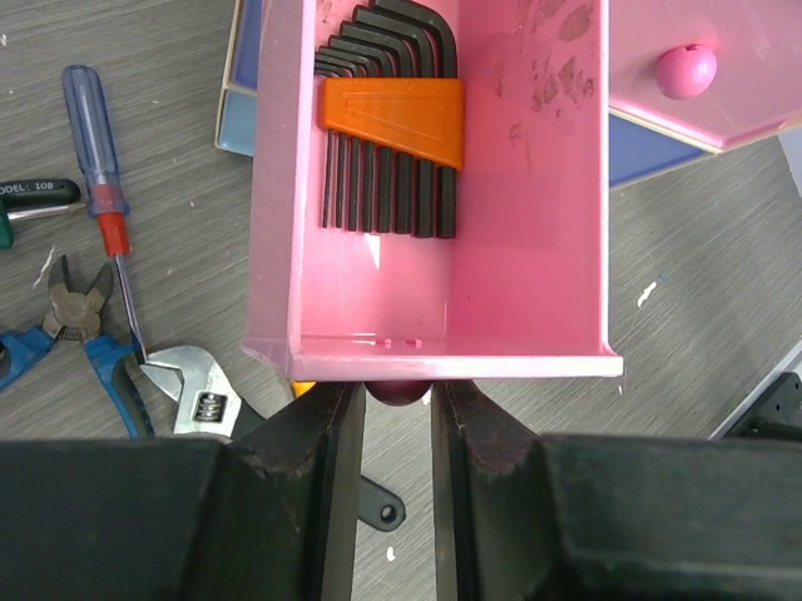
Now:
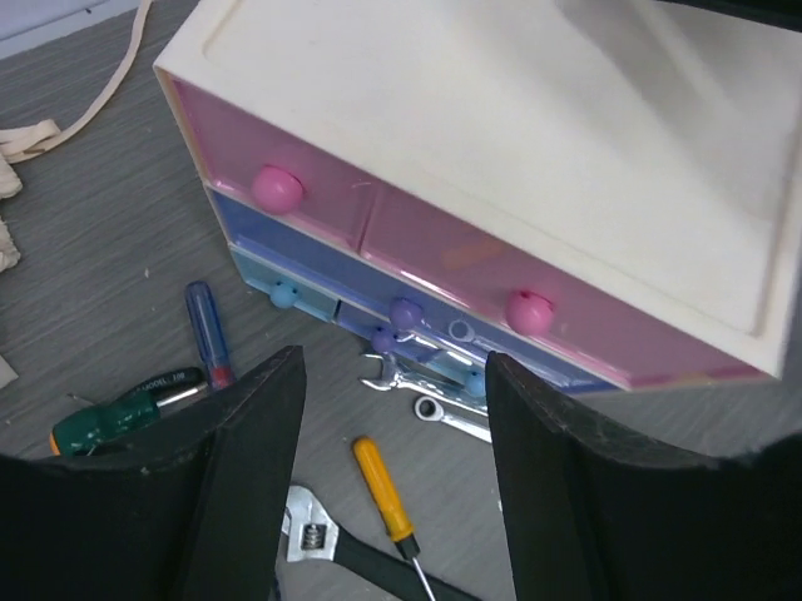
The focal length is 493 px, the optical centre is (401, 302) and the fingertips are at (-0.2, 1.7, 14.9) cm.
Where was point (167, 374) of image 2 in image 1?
[27, 182]
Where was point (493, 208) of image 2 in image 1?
out of view
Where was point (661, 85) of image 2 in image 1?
out of view
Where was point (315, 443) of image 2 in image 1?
[221, 302]
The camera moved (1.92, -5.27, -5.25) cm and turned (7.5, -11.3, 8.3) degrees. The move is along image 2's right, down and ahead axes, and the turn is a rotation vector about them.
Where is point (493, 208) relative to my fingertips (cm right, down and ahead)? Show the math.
Same point in image 1: out of view, so can't triangulate
Depth by eye ~ 16.1 cm
Right of the camera = (x - centre x) * depth / focal length = (493 - 401) * 16.1 / 493 = 3.0 cm
Down from the camera = (y - centre y) * depth / focal length = (208 - 302) * 16.1 / 493 = -3.1 cm
Offset = (right, down, depth) - fingertips = (3.0, -3.1, 16.1) - (-0.2, 1.7, 14.9) = (3.2, -4.8, 1.2) cm
Between the fingers? no
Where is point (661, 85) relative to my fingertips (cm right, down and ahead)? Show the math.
Same point in image 1: out of view, so can't triangulate
Depth by eye ~ 18.9 cm
Right of the camera ~ 10.1 cm
Down from the camera ~ -8.4 cm
Offset = (right, down, depth) - fingertips = (10.1, -8.4, 18.9) - (-0.2, 1.7, 14.9) = (10.3, -10.1, 4.0) cm
Between the fingers? no
